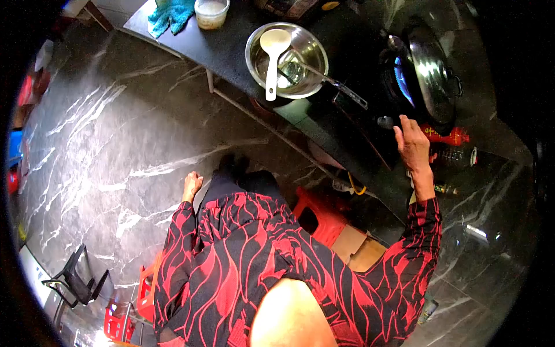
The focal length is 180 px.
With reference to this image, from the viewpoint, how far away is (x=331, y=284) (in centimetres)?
21.2

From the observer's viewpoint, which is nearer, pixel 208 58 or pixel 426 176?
pixel 426 176

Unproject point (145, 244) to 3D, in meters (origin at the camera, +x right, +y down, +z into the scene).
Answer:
(-1.132, 0.603, 1.131)

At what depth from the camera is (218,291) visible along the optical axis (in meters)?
0.181

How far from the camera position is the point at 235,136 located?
116.3 cm

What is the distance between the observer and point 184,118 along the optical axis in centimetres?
105.2

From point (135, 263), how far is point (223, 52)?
1.936 metres

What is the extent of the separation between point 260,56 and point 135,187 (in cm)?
122.9

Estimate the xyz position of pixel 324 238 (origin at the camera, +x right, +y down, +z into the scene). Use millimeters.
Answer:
(291, 395, 1006)

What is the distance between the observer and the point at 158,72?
0.891 m

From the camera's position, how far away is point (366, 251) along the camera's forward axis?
966mm

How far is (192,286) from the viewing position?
189 millimetres

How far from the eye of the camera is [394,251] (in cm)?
30.8

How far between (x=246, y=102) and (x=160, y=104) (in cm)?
62.0

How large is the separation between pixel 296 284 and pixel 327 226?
2.985ft

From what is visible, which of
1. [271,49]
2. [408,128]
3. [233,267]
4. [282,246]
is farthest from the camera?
[271,49]

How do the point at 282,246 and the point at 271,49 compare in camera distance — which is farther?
the point at 271,49

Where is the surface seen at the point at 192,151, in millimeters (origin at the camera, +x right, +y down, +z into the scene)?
(-581, -153, 1127)

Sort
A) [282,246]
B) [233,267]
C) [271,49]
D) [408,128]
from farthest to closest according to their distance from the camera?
[271,49], [408,128], [282,246], [233,267]

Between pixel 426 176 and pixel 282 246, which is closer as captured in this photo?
pixel 282 246

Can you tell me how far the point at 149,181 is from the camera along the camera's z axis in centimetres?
104.0

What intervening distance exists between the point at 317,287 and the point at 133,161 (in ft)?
4.487

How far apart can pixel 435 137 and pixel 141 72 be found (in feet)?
6.207
